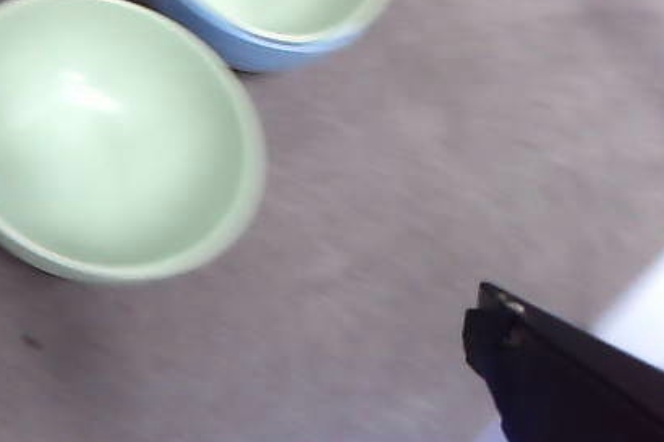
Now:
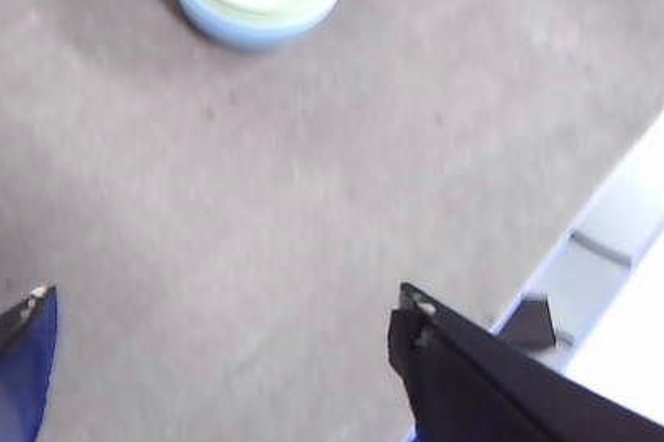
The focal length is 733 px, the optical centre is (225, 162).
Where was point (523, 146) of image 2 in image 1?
[623, 163]
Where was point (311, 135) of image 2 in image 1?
[416, 72]
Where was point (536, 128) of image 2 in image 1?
[635, 151]
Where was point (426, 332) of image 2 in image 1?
on the gripper
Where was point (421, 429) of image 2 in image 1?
on the gripper
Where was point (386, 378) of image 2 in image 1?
hidden
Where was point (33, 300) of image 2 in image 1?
on the gripper
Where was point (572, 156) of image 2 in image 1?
out of view
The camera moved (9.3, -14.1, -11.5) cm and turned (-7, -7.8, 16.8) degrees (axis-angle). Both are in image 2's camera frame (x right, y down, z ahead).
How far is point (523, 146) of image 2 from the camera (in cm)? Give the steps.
Same point in image 1: (623, 163)
Lens distortion: small
Corrected for the turn = (623, 163) rotated by (7, 7.8, -16.8) degrees = (738, -74)
Parallax in y = -74 − 146 = -220 px
Pixels from centre = -74 − 162 = -236 px
Depth = (focal length × move down − pixels from centre × move ahead) / parallax = (733 × (-14.1) − (-236) × (-11.5)) / (-220) = (-10335.3 − 2714) / (-220) = -13049.3 / (-220) = 59.3 cm
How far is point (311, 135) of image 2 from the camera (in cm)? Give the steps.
Same point in image 1: (416, 72)
Lens distortion: small
Corrected for the turn = (416, 72) rotated by (7, 7.8, -16.8) degrees = (482, -97)
Parallax in y = -97 − 135 = -232 px
Pixels from centre = -97 − 162 = -259 px
Depth = (focal length × move down − pixels from centre × move ahead) / parallax = (733 × (-14.1) − (-259) × (-11.5)) / (-232) = (-10335.3 − 2978.5) / (-232) = -13313.8 / (-232) = 57.4 cm
